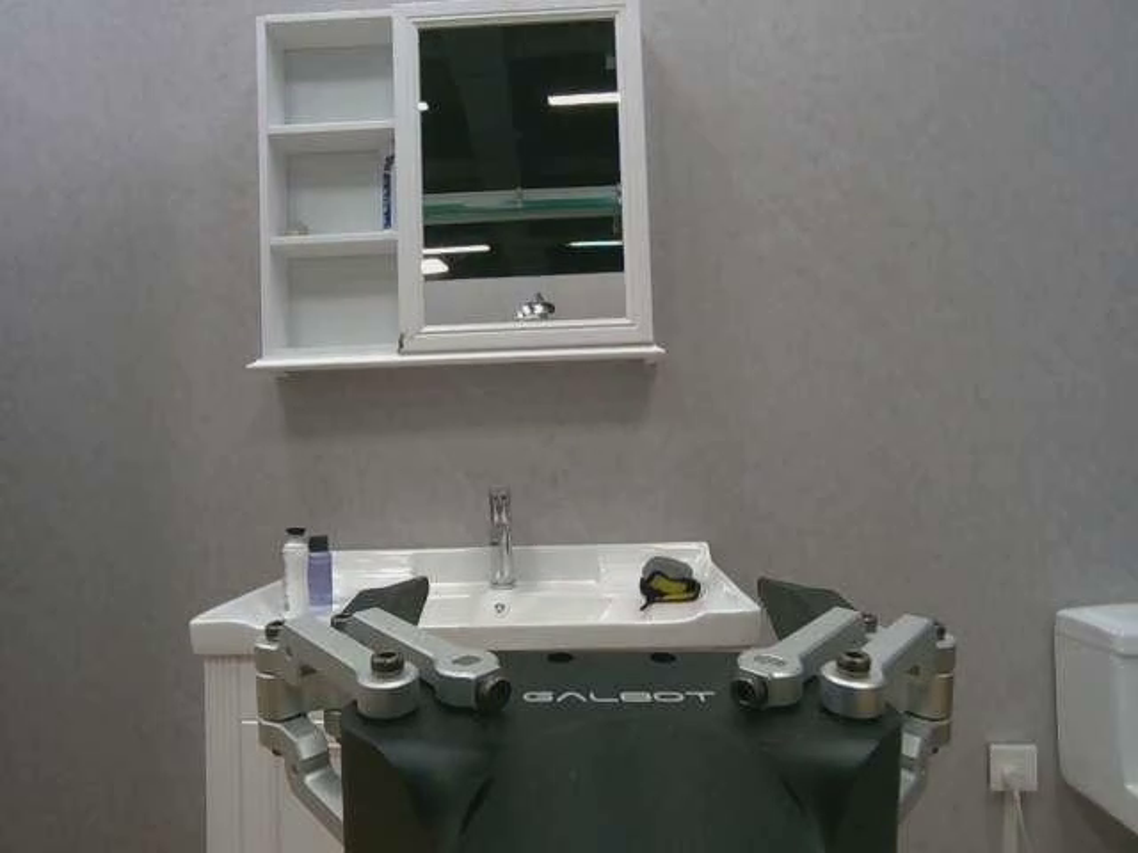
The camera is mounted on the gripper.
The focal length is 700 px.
Query: Teleop here, how wide is the dark towel so I can set the jaws? (in meters) Leave out the unit.
Result: 0.09
Query: depth from camera for the cabinet
(in meters) Leave out the unit.
Result: 1.42
